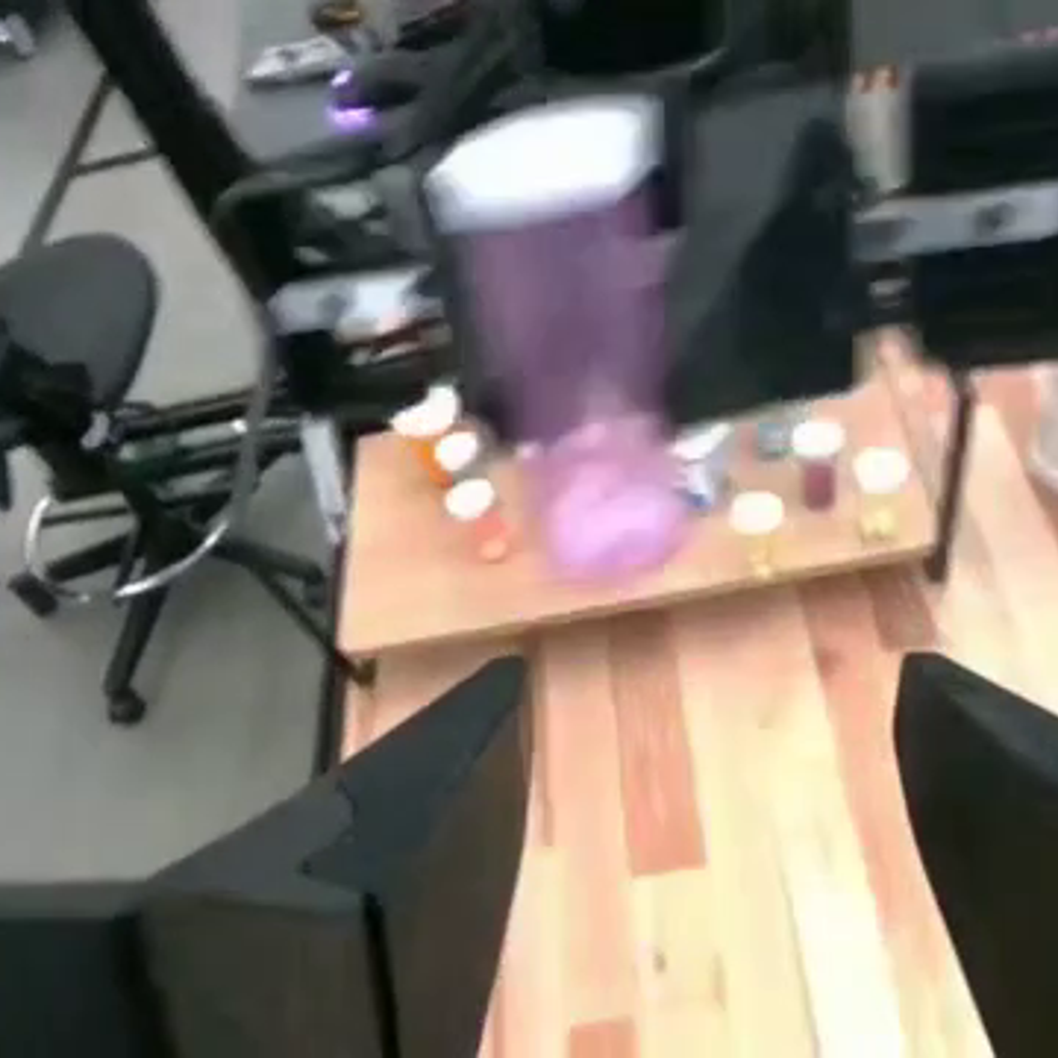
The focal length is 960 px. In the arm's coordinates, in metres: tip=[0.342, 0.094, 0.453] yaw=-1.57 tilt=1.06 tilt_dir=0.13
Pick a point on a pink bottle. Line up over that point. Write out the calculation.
Pink bottle: at (556, 351)
Going straight down, the gripper lands: below the picture
Error right in the picture: about -0.018 m
Error up in the picture: about 0.049 m
Picture right, in the arm's axes = (cos(yaw), sin(yaw)) = (cos(-1.57), sin(-1.57)) = (0.001, -1.000)
Picture up, in the arm's axes = (-sin(yaw), cos(yaw)) = (1.000, 0.001)
Move = error right * picture right + error up * picture up = -0.018 * (0.001, -1.000) + 0.049 * (1.000, 0.001) = (0.049, 0.018) m
Target = tip + move = (0.342, 0.094) + (0.049, 0.018) = (0.391, 0.112) m
Length of the move = sqrt(0.049^2 + 0.018^2) = 0.052 m
Lined up before the move (within 0.02 m)? 0.052 >= 0.02, so no
